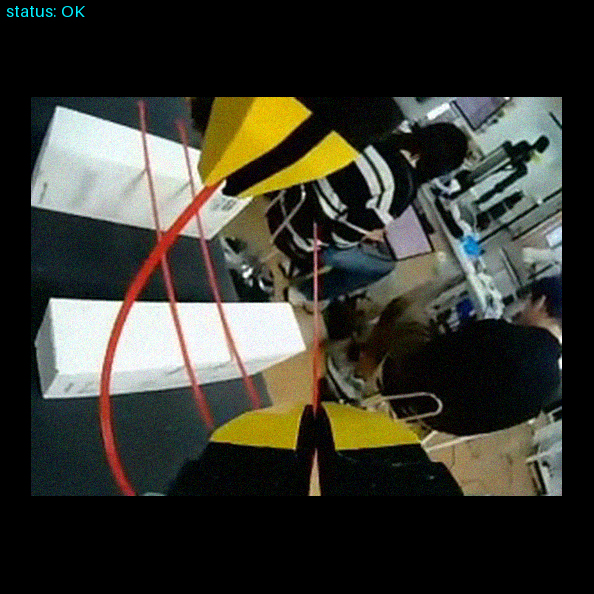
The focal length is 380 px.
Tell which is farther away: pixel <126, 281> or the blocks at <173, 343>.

pixel <126, 281>

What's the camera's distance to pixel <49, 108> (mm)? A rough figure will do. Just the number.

420

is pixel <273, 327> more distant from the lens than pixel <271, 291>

no

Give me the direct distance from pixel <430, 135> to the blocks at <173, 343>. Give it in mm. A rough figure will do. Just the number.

1144

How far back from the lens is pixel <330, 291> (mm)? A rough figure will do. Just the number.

1746

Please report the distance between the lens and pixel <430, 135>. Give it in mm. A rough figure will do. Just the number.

1133

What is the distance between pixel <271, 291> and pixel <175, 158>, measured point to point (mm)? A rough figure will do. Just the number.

1390

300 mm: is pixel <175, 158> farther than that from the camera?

yes

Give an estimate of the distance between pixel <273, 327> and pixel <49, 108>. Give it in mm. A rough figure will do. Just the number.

456

